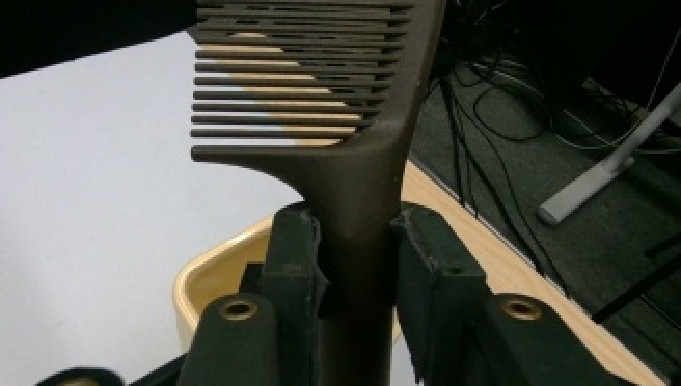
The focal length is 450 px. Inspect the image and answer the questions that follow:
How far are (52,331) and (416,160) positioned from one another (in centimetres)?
123.8

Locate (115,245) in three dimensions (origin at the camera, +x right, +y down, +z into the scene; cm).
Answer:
(-16.0, 3.8, 31.0)

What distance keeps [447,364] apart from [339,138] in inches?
1.91

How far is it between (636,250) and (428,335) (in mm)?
1521

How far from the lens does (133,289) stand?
291 mm

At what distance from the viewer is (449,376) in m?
0.08

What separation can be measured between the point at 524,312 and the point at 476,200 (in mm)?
1330

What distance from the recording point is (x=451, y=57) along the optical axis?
66.48 inches

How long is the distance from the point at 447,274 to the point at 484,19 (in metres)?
1.91

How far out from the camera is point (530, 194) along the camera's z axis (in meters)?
1.41

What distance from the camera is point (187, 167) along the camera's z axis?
0.37 meters

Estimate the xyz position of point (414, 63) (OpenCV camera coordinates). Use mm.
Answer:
(15, -27, 95)

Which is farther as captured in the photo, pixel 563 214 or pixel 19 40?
pixel 563 214

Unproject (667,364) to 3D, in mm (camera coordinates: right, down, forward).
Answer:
(784, 412, 1100)

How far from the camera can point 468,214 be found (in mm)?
423

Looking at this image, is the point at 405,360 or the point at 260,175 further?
the point at 260,175

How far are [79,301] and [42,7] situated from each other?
0.34 meters

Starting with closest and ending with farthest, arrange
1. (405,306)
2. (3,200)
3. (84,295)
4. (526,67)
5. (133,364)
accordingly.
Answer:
(405,306) → (133,364) → (84,295) → (3,200) → (526,67)

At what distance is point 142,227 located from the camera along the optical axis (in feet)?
1.06

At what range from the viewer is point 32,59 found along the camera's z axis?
1.512 feet

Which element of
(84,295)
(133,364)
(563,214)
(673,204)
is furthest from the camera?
(673,204)

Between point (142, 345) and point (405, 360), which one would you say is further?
point (405, 360)

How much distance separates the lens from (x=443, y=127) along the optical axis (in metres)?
1.54
